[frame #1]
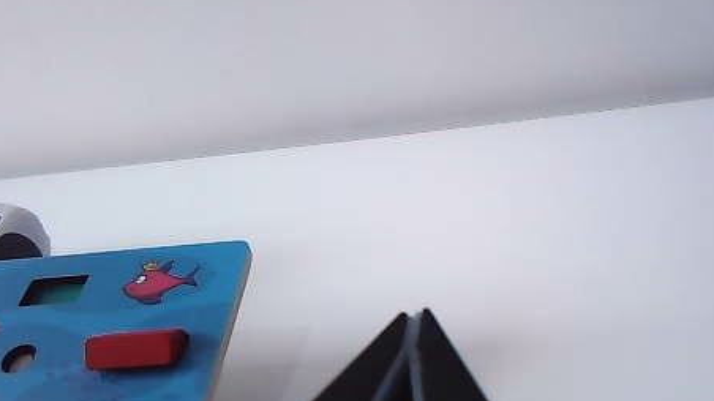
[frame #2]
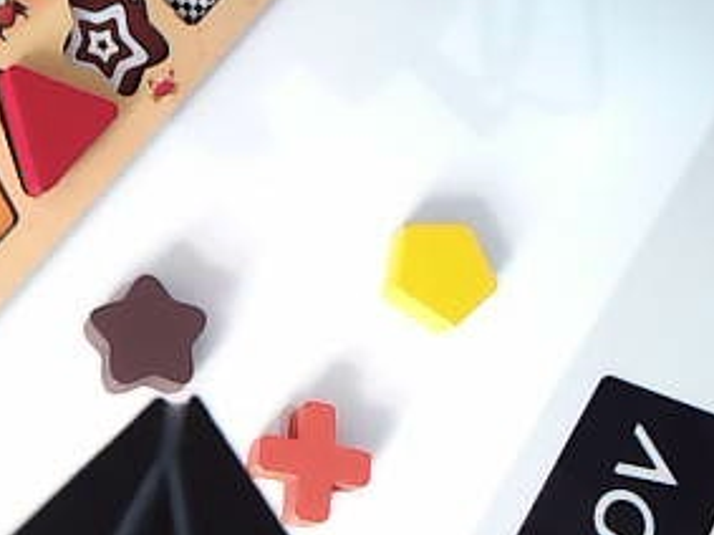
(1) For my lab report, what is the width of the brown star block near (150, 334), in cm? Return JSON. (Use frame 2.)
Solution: {"value_cm": 3.5}
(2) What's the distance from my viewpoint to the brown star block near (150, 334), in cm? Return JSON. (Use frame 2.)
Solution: {"value_cm": 33.3}
